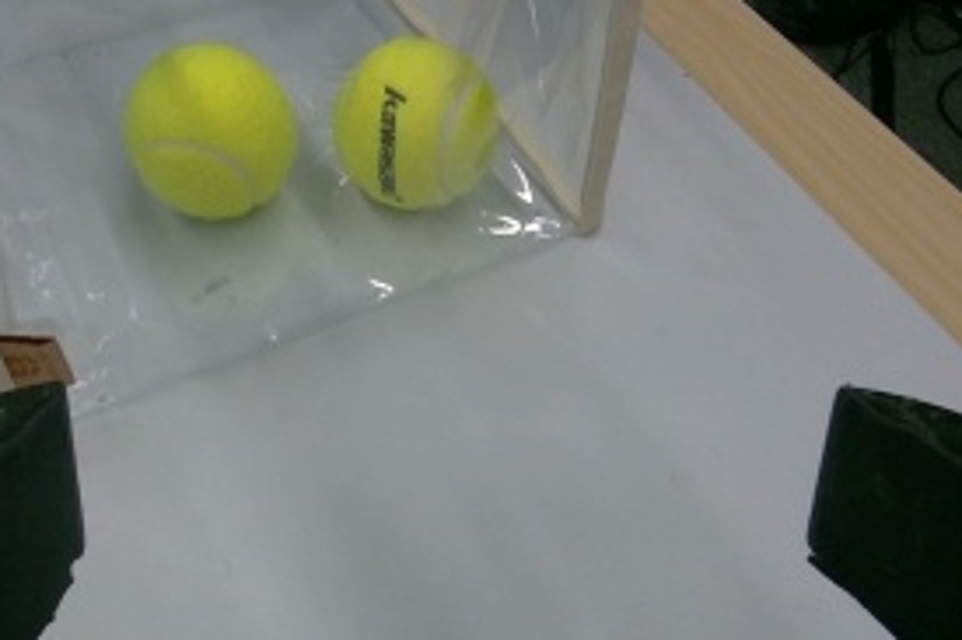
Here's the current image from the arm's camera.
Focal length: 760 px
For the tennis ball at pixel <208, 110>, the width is 64 millimeters.
